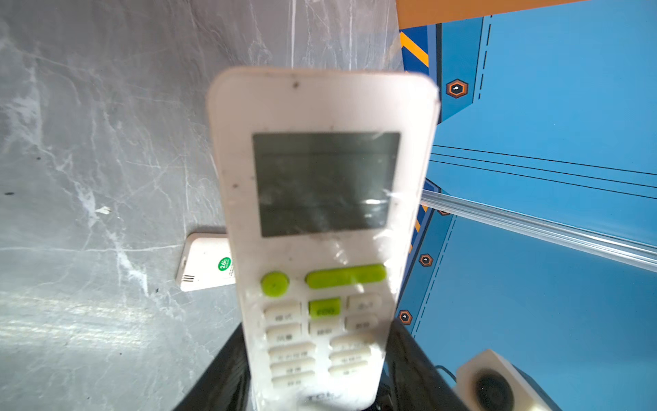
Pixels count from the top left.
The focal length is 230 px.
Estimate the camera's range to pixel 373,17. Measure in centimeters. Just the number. 38.2
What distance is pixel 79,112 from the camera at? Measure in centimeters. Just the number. 15.2
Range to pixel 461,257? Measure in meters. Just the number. 0.778
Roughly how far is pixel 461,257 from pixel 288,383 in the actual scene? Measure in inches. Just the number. 33.5
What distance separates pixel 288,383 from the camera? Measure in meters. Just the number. 0.091
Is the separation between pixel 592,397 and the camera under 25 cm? no
